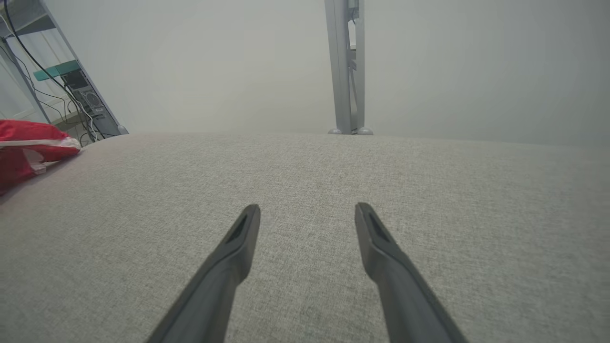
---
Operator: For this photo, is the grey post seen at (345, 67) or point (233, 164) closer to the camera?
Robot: point (233, 164)
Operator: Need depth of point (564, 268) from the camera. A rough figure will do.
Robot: 122 mm
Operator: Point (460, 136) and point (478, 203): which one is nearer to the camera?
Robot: point (478, 203)
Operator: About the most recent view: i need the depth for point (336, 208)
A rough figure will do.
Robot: 183 mm
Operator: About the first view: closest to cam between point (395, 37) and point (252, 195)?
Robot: point (252, 195)
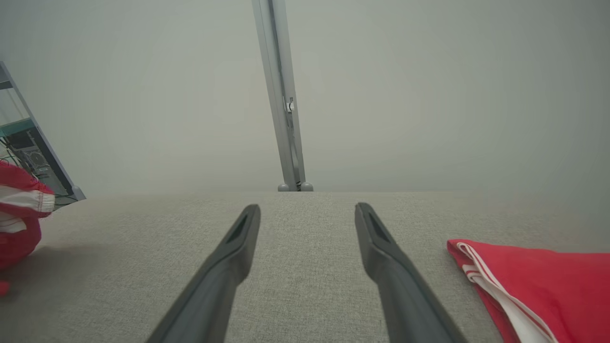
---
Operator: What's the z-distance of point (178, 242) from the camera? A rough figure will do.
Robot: 336 mm
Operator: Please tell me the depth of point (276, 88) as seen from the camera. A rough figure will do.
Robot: 632 mm
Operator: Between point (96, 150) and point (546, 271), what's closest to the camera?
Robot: point (546, 271)
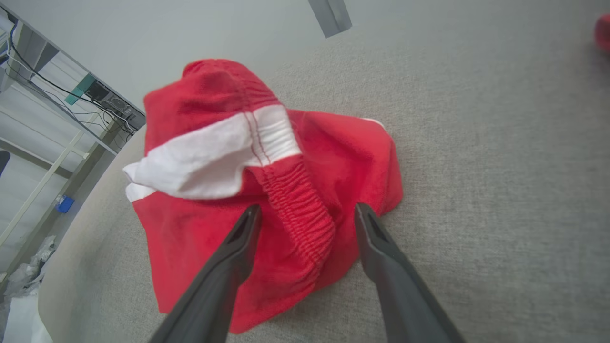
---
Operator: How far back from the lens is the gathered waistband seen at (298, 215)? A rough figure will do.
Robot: 101 mm
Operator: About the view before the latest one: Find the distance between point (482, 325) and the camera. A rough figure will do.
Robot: 196 mm
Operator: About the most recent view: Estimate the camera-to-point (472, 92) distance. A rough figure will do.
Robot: 152 mm
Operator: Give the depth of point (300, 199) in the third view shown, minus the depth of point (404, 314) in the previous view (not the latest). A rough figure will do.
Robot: 39 mm
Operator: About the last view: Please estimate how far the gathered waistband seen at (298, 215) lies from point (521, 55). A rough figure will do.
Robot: 185 mm
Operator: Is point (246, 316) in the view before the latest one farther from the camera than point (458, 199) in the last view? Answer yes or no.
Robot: yes
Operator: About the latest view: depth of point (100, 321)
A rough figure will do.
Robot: 253 mm
